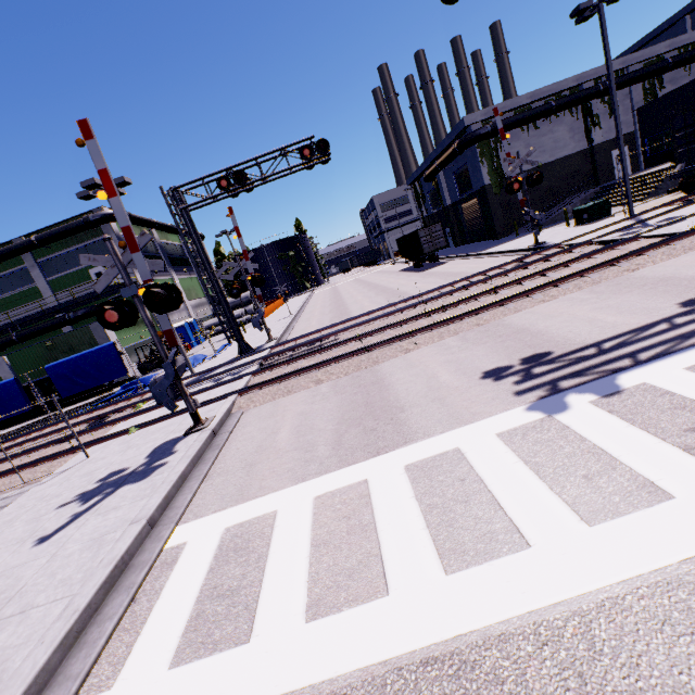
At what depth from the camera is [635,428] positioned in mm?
4188

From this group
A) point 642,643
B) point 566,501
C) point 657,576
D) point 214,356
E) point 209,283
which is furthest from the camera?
point 214,356

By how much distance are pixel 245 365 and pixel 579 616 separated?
47.5 ft

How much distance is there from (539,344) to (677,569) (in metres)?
5.35

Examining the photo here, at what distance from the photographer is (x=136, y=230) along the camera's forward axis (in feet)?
121

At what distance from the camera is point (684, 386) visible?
15.1 feet

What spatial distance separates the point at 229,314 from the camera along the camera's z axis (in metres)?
18.2

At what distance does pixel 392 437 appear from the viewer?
594 centimetres

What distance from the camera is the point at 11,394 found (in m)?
18.9

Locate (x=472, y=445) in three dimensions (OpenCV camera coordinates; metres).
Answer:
(1.79, 1.40, 4.96)

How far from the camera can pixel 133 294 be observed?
8.33 m

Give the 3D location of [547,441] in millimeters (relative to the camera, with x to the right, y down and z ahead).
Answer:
(2597, 1217, 4504)

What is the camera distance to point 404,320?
42.9ft

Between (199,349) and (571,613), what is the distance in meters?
34.4

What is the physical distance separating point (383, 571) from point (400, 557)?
0.22 metres

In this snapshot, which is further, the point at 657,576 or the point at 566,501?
the point at 566,501

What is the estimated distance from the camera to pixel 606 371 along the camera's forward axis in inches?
219

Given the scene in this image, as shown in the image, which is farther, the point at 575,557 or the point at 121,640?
the point at 121,640

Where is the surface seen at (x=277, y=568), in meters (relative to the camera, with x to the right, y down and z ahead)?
(-0.82, 2.57, 4.05)

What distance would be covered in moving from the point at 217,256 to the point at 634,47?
74040 millimetres

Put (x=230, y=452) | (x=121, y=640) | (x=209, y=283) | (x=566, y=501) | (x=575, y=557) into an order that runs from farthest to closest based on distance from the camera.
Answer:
(x=209, y=283) → (x=230, y=452) → (x=121, y=640) → (x=566, y=501) → (x=575, y=557)

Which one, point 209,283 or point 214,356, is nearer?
point 209,283

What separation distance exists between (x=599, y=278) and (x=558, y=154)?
28.1 m
